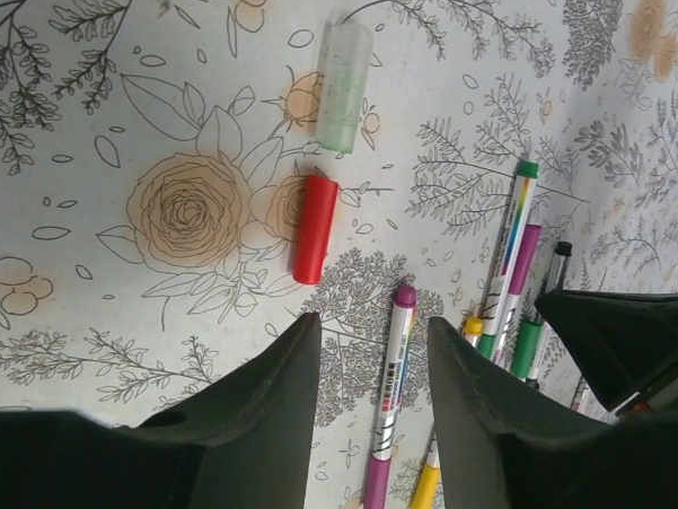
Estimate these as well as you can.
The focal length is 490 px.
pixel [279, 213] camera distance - 182 mm
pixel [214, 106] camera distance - 156 mm
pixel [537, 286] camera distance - 306 mm
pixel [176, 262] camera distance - 166 mm
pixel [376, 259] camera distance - 217 mm
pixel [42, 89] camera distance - 131 mm
